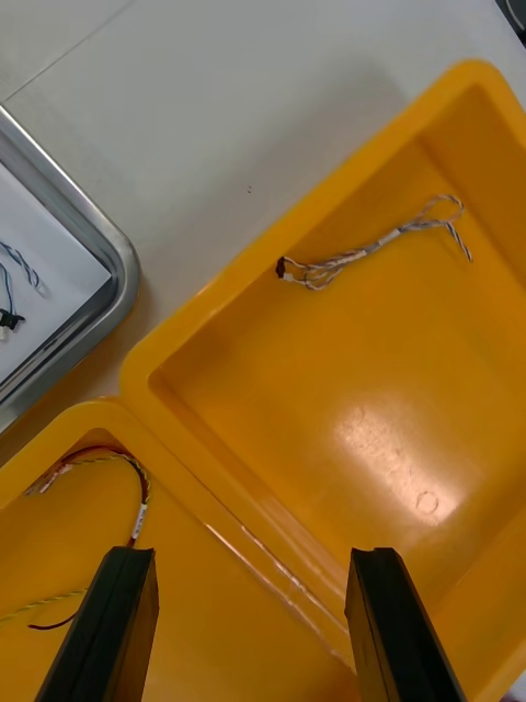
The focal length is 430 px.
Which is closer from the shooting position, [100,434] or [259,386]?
[100,434]

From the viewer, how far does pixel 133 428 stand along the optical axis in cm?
23.3

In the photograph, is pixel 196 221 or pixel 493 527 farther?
pixel 493 527

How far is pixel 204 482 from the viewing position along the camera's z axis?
0.799 ft

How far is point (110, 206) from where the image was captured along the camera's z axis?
0.29 m

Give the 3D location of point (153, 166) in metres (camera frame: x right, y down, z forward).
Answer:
(-0.068, -0.125, 0.292)

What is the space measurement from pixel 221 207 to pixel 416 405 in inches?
8.36

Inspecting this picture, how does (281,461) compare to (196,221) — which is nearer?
(196,221)

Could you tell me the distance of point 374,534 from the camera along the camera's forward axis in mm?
340

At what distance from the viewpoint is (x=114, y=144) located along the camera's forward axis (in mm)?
285

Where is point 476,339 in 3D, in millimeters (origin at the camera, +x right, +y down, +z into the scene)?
(182, -9, 351)

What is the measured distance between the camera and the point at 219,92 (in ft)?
0.98

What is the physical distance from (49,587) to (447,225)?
0.39 m

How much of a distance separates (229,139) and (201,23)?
79 mm

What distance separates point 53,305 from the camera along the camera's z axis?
0.28 meters

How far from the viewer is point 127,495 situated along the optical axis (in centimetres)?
29.6

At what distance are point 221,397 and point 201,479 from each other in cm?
7.7

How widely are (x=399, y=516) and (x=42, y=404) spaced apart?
281mm

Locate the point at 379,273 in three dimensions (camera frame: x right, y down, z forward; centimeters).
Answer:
(9.6, -5.9, 32.9)

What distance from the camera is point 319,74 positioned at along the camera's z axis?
1.024 feet

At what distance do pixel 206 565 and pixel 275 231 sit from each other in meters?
0.24
